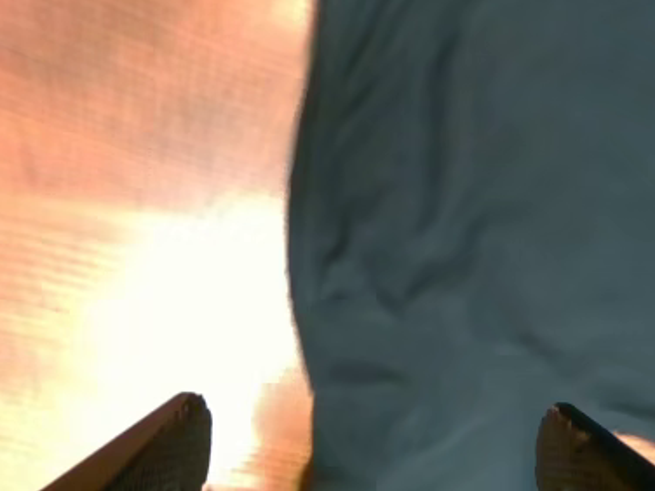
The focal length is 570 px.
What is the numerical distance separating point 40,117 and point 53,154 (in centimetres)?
1.6

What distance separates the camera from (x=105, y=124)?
0.778ft

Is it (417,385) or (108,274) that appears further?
(417,385)

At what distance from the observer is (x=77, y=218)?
10.16 inches

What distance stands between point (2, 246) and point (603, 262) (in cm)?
27.9

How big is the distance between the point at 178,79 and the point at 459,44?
11.2cm

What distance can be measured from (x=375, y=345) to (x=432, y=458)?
0.091 m

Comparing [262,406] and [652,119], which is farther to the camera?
[262,406]

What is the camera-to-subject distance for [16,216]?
258mm

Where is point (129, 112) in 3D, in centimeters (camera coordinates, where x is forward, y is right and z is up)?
(23.4, -7.9, 5.4)

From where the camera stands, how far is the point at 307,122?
0.235 metres

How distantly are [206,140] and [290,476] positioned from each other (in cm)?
20.5

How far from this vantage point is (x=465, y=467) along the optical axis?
1.091 ft

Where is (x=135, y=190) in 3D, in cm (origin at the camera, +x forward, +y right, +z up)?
(25.1, -8.2, 2.4)

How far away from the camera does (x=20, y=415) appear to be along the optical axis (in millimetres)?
314

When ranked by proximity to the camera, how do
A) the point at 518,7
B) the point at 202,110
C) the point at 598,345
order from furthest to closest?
the point at 598,345
the point at 202,110
the point at 518,7

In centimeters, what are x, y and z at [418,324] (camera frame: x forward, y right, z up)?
(28.4, 4.6, -4.0)

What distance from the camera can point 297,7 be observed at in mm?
214

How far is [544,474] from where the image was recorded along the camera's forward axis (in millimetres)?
92

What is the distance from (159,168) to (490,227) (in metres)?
0.149

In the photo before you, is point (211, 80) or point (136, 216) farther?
point (136, 216)

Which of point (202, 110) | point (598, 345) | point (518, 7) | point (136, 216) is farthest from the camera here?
point (598, 345)

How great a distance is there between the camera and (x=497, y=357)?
294mm
